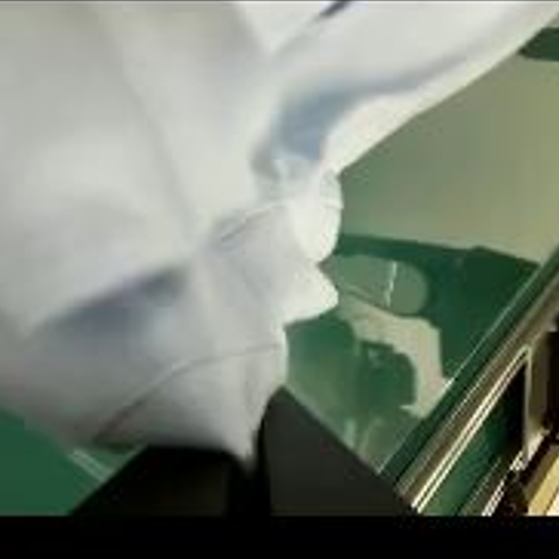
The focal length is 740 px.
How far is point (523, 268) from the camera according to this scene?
0.58 metres

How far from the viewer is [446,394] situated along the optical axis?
53.9 centimetres

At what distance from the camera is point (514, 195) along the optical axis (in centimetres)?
52.2

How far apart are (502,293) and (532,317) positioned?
77 mm

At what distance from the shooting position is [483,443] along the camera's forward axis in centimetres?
62.0

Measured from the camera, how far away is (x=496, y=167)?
48.4 cm

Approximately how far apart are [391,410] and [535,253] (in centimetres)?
20.3

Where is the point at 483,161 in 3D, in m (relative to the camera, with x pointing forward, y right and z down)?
(0.468, 0.128, -0.074)

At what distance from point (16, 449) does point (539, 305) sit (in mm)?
490

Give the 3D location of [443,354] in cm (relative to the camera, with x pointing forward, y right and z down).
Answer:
(51.5, 11.3, 5.2)

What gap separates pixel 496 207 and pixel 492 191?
0.049 ft

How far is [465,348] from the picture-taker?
54.2 centimetres

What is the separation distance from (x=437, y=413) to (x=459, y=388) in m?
0.03

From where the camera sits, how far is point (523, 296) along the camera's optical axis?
602mm

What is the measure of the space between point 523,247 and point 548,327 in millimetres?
99

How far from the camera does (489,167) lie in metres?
0.48

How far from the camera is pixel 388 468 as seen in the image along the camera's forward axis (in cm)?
50.3

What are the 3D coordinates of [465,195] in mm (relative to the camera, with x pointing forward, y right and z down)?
(464, 115, -53)
